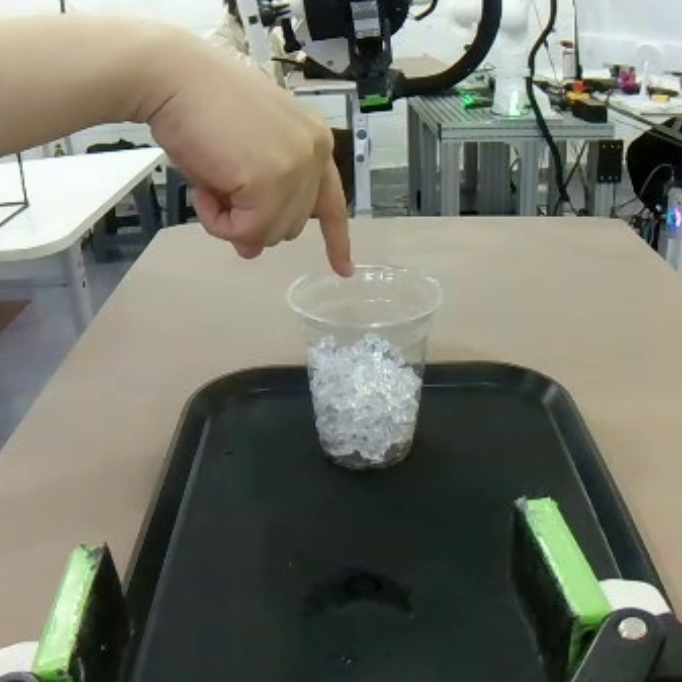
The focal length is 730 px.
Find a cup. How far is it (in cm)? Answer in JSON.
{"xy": [359, 363], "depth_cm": 39.9}
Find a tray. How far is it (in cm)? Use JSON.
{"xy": [330, 628], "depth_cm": 33.0}
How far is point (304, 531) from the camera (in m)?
0.397
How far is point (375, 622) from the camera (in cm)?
33.2
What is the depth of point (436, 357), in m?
0.575
